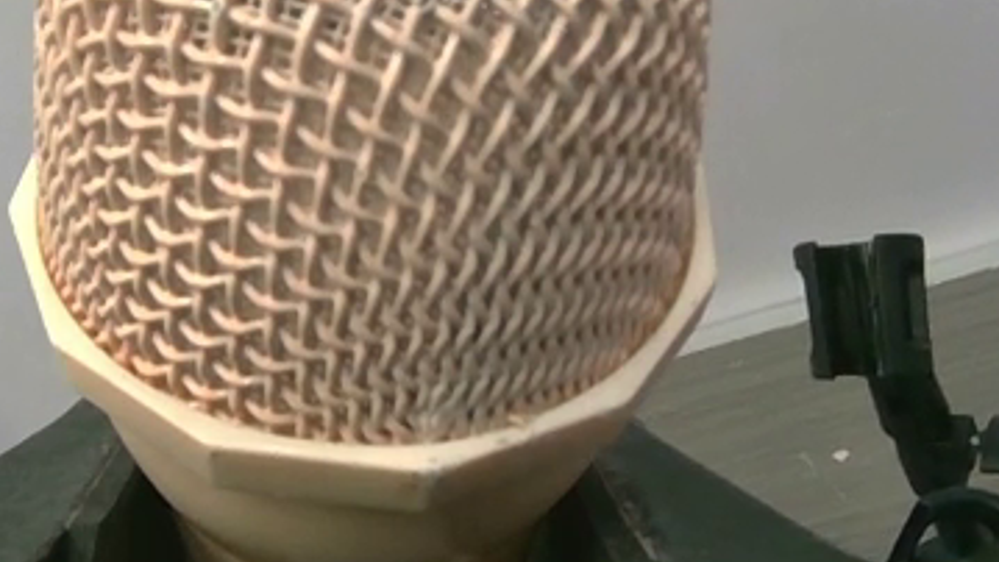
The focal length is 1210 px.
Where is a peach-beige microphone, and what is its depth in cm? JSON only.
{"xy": [363, 223], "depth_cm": 6.7}
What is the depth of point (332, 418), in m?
0.072
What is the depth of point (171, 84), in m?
0.067
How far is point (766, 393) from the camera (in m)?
0.684
